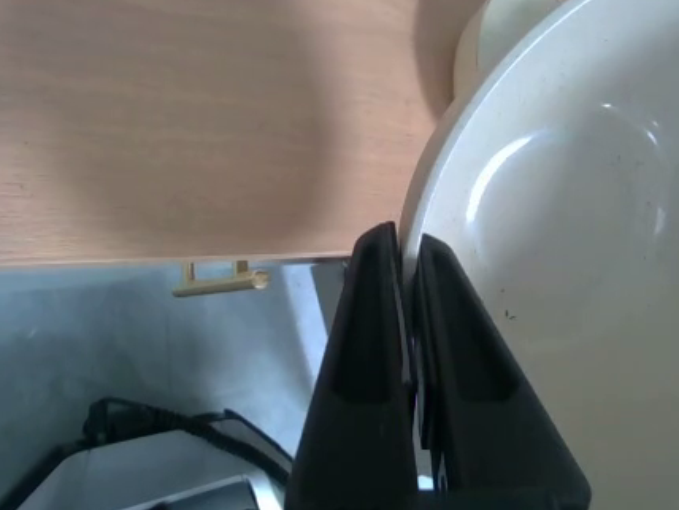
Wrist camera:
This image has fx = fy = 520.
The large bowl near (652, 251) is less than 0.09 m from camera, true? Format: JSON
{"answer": false}
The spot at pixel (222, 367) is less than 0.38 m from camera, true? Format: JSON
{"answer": false}
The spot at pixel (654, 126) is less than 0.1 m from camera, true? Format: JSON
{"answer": false}
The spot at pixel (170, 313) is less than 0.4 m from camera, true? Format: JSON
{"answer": false}
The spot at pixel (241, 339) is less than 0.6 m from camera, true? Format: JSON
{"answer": false}
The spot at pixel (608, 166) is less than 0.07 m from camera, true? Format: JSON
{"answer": false}
